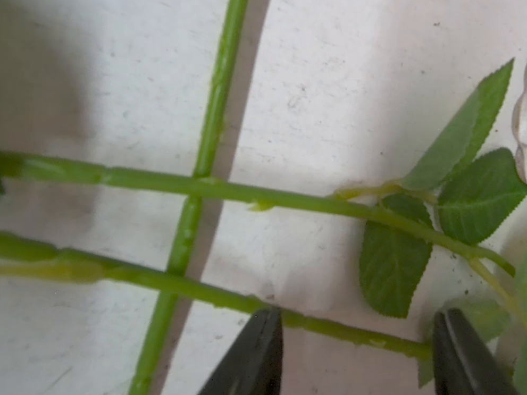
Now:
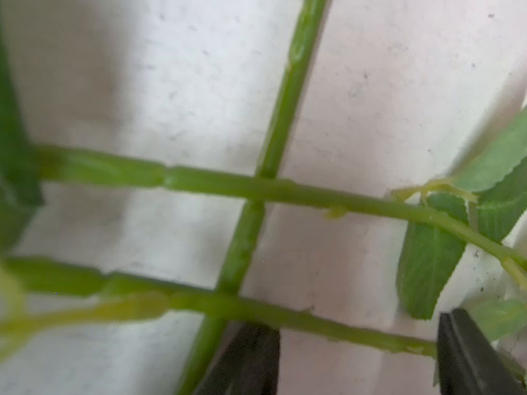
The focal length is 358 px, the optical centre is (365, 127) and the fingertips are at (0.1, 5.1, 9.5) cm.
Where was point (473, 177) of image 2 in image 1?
[419, 176]
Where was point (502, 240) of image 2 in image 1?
[480, 241]
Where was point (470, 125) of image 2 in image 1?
[426, 128]
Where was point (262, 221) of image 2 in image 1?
[210, 216]
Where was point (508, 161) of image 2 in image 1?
[448, 159]
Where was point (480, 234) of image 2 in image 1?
[442, 233]
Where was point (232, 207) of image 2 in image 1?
[178, 202]
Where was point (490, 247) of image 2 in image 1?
[454, 246]
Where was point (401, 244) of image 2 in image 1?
[360, 242]
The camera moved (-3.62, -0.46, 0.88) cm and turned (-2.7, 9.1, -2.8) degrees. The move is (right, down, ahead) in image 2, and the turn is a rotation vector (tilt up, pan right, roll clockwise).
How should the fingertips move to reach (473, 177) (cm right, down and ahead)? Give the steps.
In image 1: (419, 176)
Lens distortion: small
With the camera's turn undone = (419, 176) rotated by (2.7, -9.1, 2.8) degrees = (360, 160)
Shift in x = 360 − 473 = -113 px
Pixels from centre = 360 − 365 = -5 px
Depth = (focal length × move right − pixels from centre × move ahead) / shift = (358 × (-3.62) − (-5) × 0.88) / (-113) = (-1295.96 − (-4.4)) / (-113) = -1291.56 / (-113) = 11.4 cm
Right of the camera = (x − centre x) × depth / focal length = (473 − 365) × 11.4 / 358 = 3.4 cm
Down from the camera = (y − centre y) × depth / focal length = (177 − 127) × 11.4 / 358 = 1.6 cm
From the fingertips = (right, down, depth) − fingertips = (3.4, 1.6, 11.4) − (0.1, 5.1, 9.5) = (3.3, -3.5, 1.9) cm
Between the fingers? no
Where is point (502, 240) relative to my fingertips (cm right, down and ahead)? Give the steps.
In image 1: (480, 241)
Lens distortion: small
With the camera's turn undone = (480, 241) rotated by (2.7, -9.1, 2.8) degrees = (414, 223)
Shift in x = 414 − 502 = -88 px
Pixels from centre = 414 − 365 = 49 px
Depth = (focal length × move right − pixels from centre × move ahead) / shift = (358 × (-3.62) − 49 × 0.88) / (-88) = (-1295.96 − 43.12) / (-88) = -1339.08 / (-88) = 15.2 cm
Right of the camera ≈ 5.8 cm
Down from the camera ≈ 4.5 cm
From the fingertips = (right, down, depth) − fingertips = (5.8, 4.5, 15.2) − (0.1, 5.1, 9.5) = (5.7, -0.6, 5.7) cm
Between the fingers? no
